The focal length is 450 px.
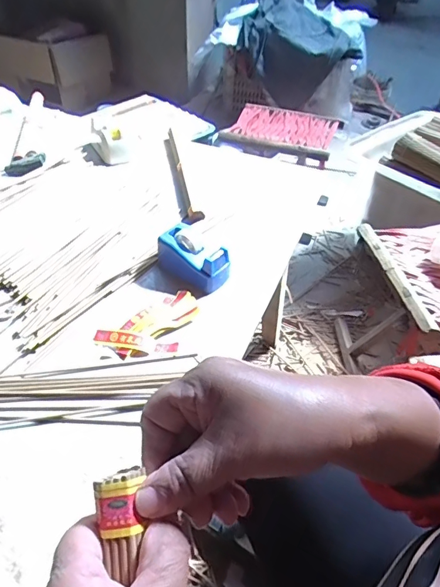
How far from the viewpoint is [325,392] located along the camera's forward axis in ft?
0.746

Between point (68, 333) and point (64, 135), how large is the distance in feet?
1.749

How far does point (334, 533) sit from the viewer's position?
0.409 meters

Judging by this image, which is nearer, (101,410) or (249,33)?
(101,410)

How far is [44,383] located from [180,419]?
0.312 m

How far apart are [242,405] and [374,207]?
1121 mm

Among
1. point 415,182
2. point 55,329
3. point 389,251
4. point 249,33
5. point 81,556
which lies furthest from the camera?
point 249,33

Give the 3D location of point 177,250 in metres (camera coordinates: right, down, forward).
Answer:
(-0.056, -0.057, 0.592)

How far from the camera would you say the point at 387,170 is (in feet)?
3.492

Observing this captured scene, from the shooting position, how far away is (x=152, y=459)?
0.740 ft

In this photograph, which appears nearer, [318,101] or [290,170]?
[290,170]

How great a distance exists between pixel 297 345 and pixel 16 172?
707 mm

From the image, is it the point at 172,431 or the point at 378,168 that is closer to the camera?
the point at 172,431

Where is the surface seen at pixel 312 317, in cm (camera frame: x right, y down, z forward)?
(23.6, 6.2, 114.3)

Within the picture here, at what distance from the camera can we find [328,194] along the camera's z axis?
58.46 inches

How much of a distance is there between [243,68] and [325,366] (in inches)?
55.46

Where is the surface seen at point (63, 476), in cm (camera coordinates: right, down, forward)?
(-14.6, 17.1, 41.6)

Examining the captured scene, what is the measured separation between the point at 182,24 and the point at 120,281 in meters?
1.805

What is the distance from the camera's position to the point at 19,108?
0.965 meters

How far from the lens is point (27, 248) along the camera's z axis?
63.6cm

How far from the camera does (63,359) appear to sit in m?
0.511

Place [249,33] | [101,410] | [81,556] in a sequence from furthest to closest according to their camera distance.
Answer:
[249,33]
[101,410]
[81,556]

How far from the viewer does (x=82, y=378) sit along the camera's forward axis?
0.495 m
